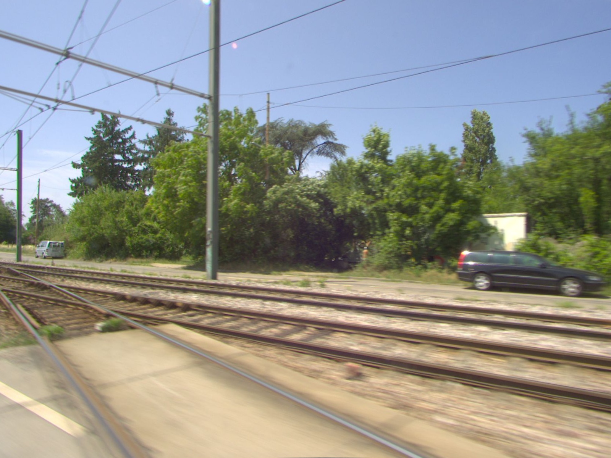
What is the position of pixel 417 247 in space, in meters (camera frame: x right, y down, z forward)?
(6.03, 0.93, 19.84)

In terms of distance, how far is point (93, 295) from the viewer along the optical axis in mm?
12189

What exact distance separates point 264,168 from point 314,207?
4.78 metres

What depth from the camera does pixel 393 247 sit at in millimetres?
19110

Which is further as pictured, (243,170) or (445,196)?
(243,170)

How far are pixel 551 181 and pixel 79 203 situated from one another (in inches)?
1581

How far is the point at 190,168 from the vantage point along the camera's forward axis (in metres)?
23.5

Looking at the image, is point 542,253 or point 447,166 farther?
point 447,166

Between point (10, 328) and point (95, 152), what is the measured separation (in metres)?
50.8

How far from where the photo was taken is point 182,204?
2422 cm

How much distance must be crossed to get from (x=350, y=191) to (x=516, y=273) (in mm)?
12605

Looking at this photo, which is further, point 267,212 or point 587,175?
point 267,212

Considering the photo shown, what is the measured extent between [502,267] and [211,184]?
11.9m

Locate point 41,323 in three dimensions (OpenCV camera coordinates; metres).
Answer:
(-5.00, 1.72, 7.34)

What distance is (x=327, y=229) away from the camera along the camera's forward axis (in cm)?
2469

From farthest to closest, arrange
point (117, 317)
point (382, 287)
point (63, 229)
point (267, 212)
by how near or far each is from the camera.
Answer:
point (63, 229) > point (267, 212) > point (382, 287) > point (117, 317)

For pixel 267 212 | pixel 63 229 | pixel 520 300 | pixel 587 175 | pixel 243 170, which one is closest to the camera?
pixel 520 300

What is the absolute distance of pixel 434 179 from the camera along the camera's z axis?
1780 centimetres

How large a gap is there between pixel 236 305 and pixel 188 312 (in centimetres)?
117

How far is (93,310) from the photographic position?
9.12 m

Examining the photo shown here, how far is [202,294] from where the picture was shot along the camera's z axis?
1221cm

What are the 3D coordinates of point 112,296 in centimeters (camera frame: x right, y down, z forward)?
(-589, 199, 1175)

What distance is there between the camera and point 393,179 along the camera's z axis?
21.4 metres
